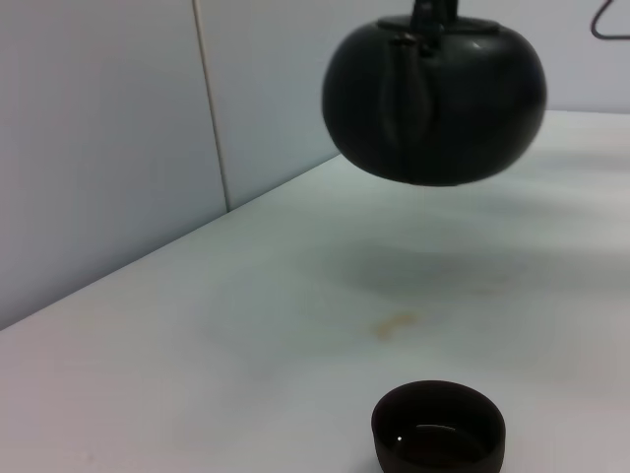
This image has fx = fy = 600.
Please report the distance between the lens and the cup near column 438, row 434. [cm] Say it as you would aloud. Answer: twenty-six centimetres
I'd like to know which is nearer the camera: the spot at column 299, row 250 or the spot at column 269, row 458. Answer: the spot at column 269, row 458
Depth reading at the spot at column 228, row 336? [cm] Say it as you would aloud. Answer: thirty-six centimetres
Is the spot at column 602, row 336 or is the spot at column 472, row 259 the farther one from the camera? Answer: the spot at column 472, row 259
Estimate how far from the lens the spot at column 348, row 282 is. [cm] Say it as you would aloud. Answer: forty centimetres
